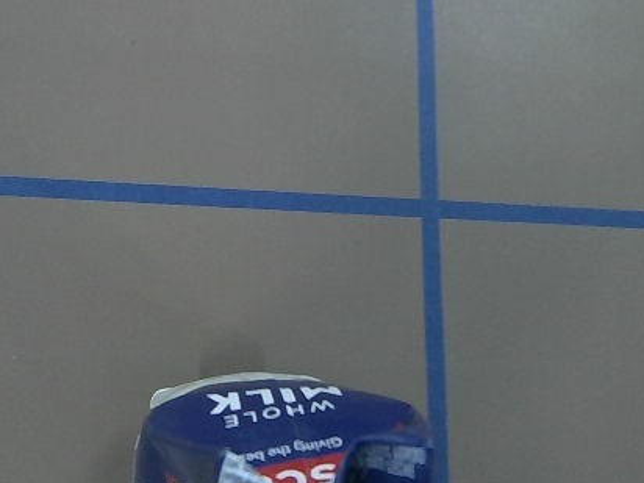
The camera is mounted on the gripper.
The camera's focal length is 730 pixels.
> How far from the camera would you say pixel (405, 180) is?
A: 26.4 cm
B: 40.1 cm
B
> depth of pixel (118, 208)
A: 91.7 cm
B: 36.2 cm
C: 57.6 cm
B
> Please report the distance between the lens and pixel (332, 300).
A: 38.0 cm
B: 68.2 cm
A
> Quick one: depth of pixel (321, 153)?
A: 21.5 cm
B: 39.2 cm
B
> I want to know how far pixel (118, 208) is from pixel (332, 300).
A: 12.0 cm
B: 18.4 cm
A
> does the camera sit more than 70 cm from pixel (252, 213)
A: Yes
B: No
B
> Where along the depth axis is pixel (280, 266), counting from the camera?
A: 11.6 cm
B: 37.7 cm
C: 20.9 cm
D: 68.1 cm
B
